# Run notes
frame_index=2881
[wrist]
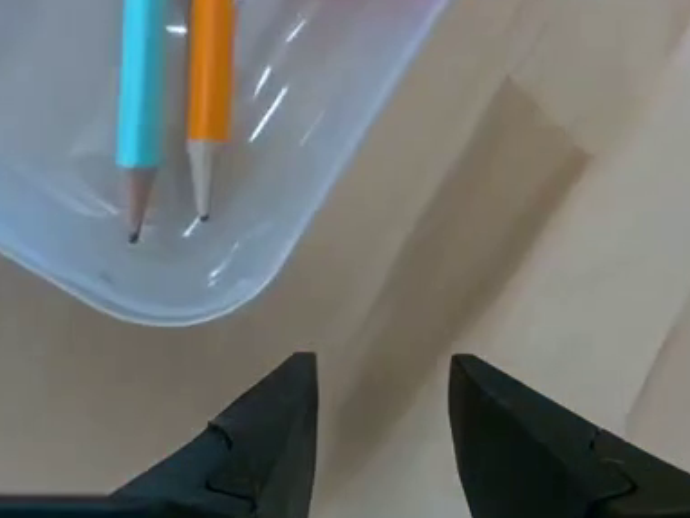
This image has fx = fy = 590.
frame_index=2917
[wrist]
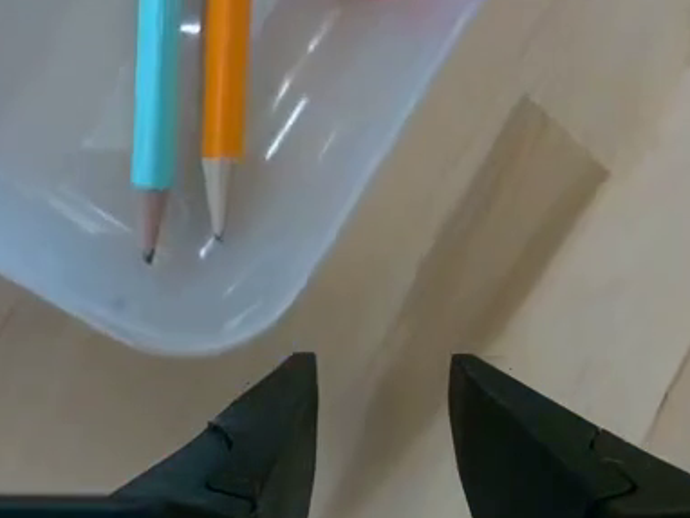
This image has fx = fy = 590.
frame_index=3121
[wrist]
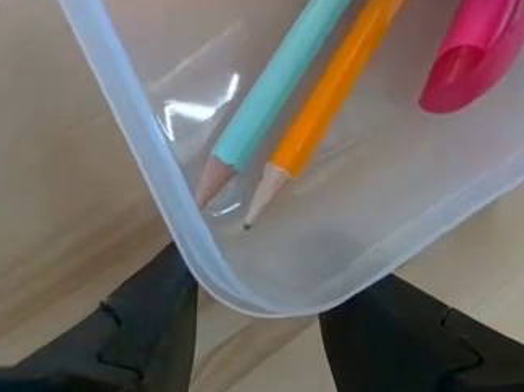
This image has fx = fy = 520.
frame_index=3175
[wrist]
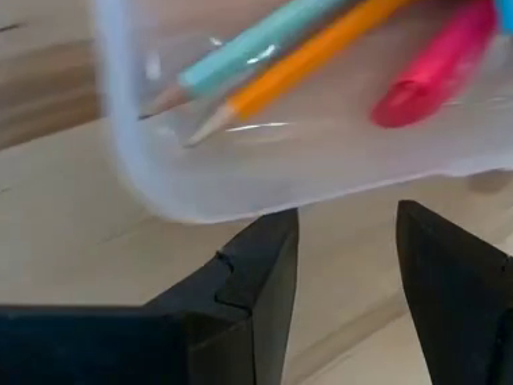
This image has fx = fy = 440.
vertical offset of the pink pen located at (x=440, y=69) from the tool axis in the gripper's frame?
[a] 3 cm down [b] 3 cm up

b

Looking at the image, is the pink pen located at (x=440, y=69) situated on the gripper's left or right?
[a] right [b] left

a

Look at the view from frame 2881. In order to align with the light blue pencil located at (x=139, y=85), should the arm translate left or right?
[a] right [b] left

b

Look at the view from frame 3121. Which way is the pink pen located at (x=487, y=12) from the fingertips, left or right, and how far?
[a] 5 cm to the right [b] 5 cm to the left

a

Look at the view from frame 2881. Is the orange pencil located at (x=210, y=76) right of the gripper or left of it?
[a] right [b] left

b

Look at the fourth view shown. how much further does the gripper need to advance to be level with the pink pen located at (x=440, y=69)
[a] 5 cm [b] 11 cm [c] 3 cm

c

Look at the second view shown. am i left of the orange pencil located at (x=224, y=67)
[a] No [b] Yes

a

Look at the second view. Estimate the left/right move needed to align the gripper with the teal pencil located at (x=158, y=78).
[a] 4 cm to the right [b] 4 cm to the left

b

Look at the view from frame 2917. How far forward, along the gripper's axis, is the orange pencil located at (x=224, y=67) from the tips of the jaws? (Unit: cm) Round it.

1 cm

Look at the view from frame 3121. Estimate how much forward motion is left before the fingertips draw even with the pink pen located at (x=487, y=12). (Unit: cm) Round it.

2 cm

